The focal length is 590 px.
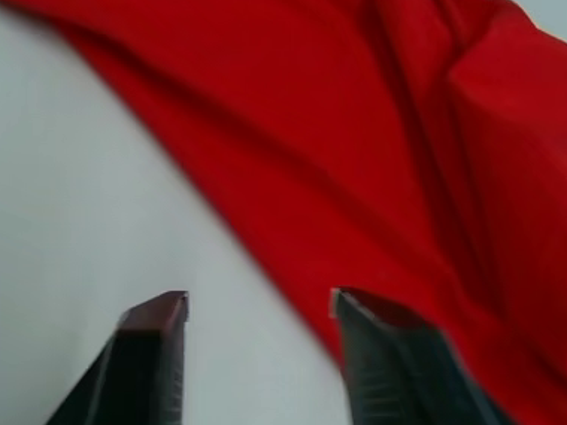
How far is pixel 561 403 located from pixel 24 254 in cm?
16.6

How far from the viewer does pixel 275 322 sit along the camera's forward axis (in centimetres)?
16.6

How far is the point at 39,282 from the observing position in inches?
5.97

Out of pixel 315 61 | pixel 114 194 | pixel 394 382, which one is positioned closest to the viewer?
pixel 394 382

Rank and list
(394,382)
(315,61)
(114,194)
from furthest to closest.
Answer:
(315,61) > (114,194) > (394,382)

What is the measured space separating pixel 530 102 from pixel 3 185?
0.208 m

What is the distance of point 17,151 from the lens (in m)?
0.175

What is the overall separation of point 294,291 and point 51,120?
96 mm

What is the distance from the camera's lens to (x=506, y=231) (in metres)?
0.208

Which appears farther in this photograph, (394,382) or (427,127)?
(427,127)

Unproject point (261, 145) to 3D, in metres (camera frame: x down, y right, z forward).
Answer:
(-0.023, -0.008, 0.208)

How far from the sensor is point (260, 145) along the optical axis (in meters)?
0.208

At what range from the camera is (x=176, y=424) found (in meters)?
0.075

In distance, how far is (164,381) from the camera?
0.225 ft

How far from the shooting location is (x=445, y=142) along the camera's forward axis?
0.237 meters

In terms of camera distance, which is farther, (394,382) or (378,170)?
(378,170)

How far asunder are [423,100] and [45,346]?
0.176 m

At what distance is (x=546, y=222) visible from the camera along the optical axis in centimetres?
20.2

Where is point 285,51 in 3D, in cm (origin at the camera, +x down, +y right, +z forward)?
(-6.6, 0.1, 24.5)

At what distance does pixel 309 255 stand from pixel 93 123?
0.273ft

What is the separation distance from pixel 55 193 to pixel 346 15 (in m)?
0.163

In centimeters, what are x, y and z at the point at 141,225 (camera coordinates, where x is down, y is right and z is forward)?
(0.4, -4.3, 17.2)
